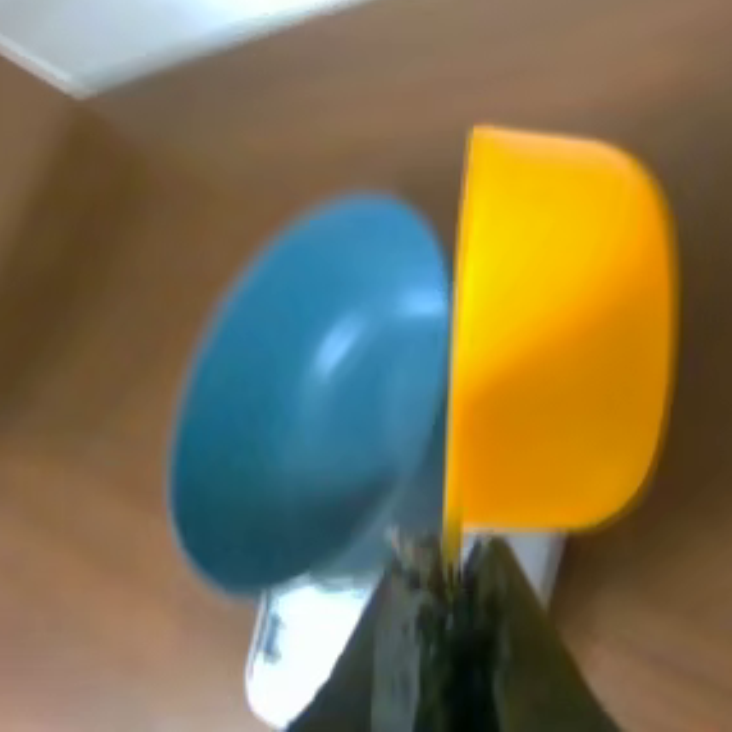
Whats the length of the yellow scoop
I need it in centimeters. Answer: 4.9 cm.
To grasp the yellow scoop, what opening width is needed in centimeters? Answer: 2.6 cm.
